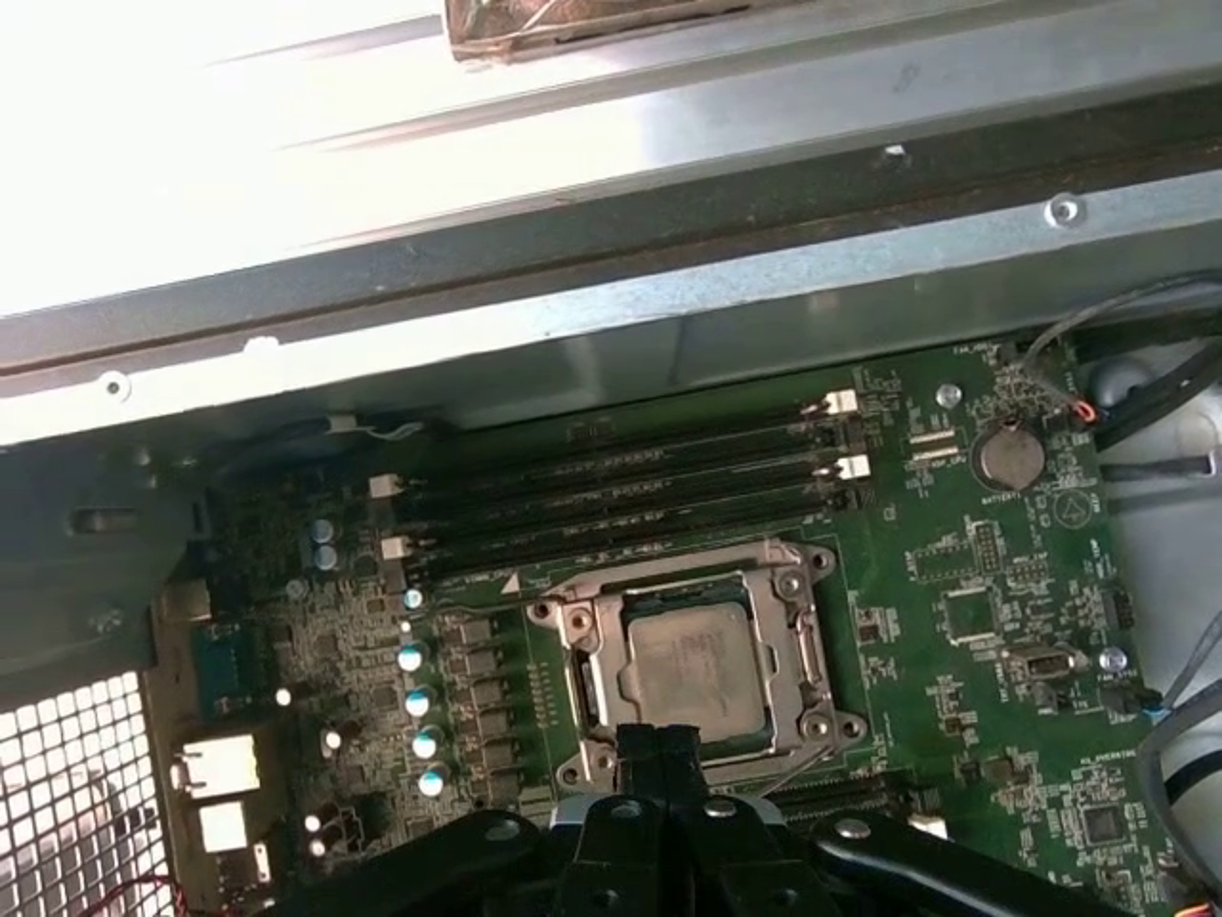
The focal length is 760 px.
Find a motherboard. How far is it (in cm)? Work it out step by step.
Location: (846, 572)
Edges: (282, 744), (1130, 619)
Size in pixels = sqrt((1130 - 282)^2 + (744 - 619)^2) = 857 px
Actual size: about 27.9 cm
Distance from the camera = focal length * actual size / size in pixels = 760 * 27.9 / 857 = 24.7 cm
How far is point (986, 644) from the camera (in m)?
0.247
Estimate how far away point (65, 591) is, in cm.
17.4
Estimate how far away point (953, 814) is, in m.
0.245
